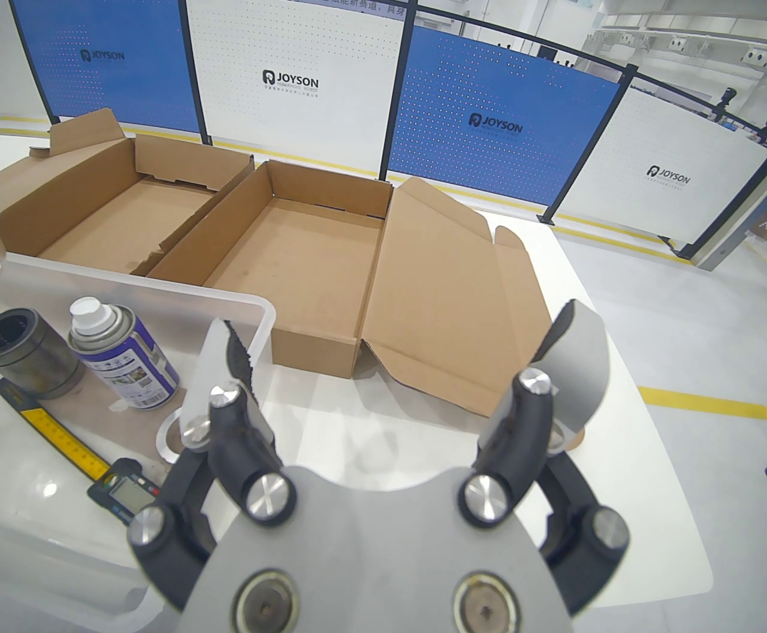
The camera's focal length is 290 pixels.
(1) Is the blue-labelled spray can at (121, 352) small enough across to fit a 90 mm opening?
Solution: Yes
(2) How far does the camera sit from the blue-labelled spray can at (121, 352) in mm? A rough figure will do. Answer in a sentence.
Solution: Relative to the camera, the blue-labelled spray can at (121, 352) sits at a depth of 189 mm.
